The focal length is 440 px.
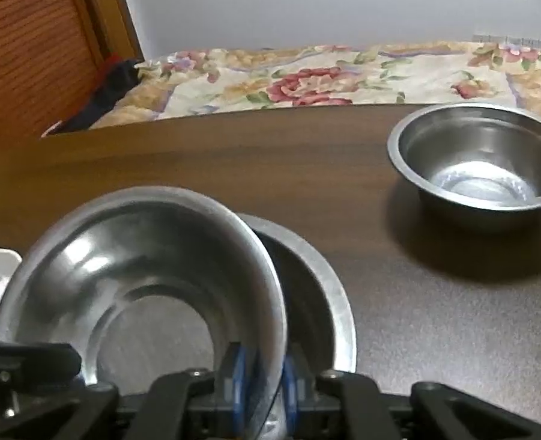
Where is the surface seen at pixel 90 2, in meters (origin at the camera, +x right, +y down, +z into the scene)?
(-0.590, -0.732, 1.263)

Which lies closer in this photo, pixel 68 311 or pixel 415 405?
pixel 415 405

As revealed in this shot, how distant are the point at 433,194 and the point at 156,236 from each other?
0.15 metres

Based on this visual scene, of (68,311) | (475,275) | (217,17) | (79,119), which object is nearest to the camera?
(68,311)

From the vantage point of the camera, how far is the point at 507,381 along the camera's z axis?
18.0cm

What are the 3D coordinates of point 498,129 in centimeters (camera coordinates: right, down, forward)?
(16.8, -6.9, 29.4)

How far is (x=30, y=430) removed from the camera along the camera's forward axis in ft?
0.23

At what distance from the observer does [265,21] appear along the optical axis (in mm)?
2113

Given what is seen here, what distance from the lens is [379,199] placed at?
30.6 cm

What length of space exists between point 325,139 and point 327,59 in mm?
1057

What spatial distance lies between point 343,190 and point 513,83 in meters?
1.00

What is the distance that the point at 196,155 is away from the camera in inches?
16.07

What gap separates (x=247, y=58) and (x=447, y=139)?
50.51 inches

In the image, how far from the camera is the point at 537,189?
10.57 inches

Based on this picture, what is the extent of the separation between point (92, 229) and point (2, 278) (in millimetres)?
177

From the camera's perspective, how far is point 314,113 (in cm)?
42.8

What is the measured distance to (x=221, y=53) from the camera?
1.49 metres

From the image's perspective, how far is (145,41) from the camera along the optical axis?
2351mm

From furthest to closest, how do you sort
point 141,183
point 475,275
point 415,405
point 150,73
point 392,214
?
point 150,73
point 141,183
point 392,214
point 475,275
point 415,405

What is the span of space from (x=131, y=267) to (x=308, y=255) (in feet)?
0.25

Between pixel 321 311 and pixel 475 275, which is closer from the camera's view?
pixel 321 311

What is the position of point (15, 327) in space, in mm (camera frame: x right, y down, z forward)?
(-109, 44, 163)

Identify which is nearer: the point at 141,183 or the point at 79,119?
the point at 141,183
